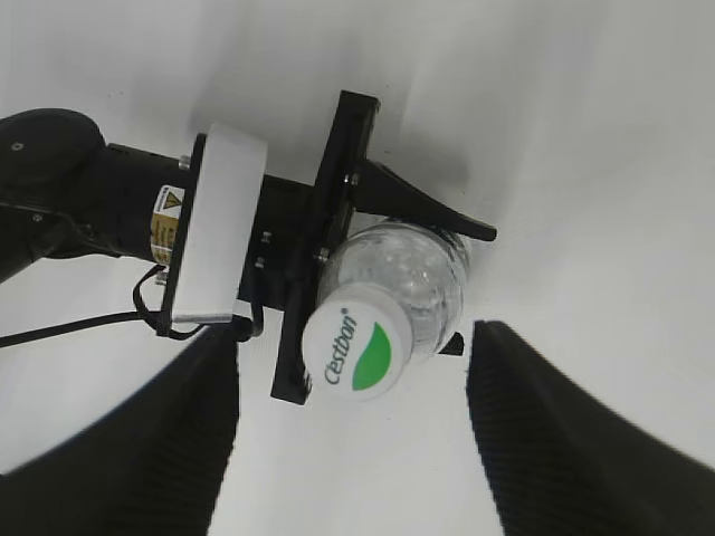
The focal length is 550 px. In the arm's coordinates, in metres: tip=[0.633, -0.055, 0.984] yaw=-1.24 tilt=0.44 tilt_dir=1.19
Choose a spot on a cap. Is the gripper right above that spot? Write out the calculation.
Cap: pixel (358, 352)
Spot straight below the gripper: (384, 331)
Offset right in the image ≈ -0.006 m
Offset up in the image ≈ -0.006 m
Image right, in the arm's axes = (cos(yaw), sin(yaw)) = (cos(-1.24), sin(-1.24)) = (0.325, -0.946)
Image up, in the arm's axes = (-sin(yaw), cos(yaw)) = (0.946, 0.325)
Move = offset right · image right + offset up · image up = -0.006 · (0.325, -0.946) + (-0.006) · (0.946, 0.325) = (-0.008, 0.004) m
New position = tip + move = (0.633, -0.055) + (-0.008, 0.004) = (0.625, -0.051) m
Length of the move = √((-0.008)² + 0.004²) = 0.009 m
Lined up (within 0.02 m)? 0.009 < 0.02, so yes
